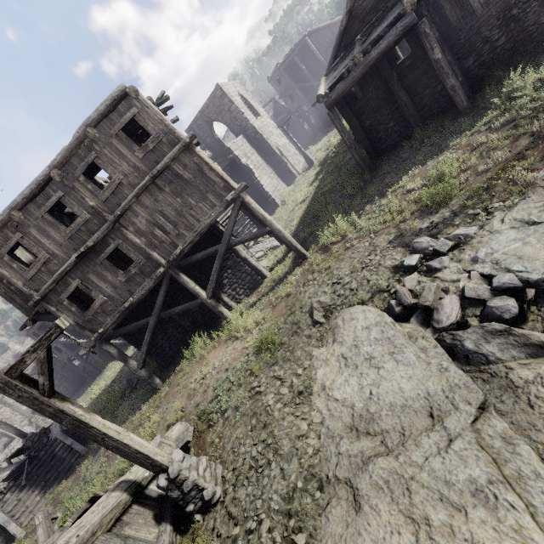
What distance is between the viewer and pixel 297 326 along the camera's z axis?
962 centimetres

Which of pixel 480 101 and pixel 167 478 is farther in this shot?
pixel 480 101

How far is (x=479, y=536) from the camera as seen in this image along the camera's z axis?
3.02m

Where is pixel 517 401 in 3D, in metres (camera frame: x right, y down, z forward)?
(3.90, 2.06, 4.33)

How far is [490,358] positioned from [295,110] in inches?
1716

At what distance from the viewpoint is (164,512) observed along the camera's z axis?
19.4 ft

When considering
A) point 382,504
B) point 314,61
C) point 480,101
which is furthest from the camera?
point 314,61

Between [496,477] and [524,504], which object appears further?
[496,477]

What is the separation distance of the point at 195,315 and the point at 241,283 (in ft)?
10.3

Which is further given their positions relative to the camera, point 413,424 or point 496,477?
point 413,424

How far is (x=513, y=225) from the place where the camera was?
625cm

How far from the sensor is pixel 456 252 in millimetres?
6918

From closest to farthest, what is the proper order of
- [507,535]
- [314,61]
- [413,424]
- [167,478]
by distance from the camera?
1. [507,535]
2. [413,424]
3. [167,478]
4. [314,61]

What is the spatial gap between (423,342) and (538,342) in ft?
5.68

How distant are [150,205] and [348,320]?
9.24m

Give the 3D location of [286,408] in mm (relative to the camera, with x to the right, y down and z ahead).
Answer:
(354, 3246, 6473)

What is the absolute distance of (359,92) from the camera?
17438 mm

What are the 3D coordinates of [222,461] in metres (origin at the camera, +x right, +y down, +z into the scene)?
(-1.18, 4.50, 6.47)

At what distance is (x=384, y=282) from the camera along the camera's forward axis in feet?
26.1

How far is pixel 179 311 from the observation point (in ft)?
41.9

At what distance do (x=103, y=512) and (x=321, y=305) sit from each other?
23.6 ft

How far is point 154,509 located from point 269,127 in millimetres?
31787

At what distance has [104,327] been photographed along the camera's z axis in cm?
1212
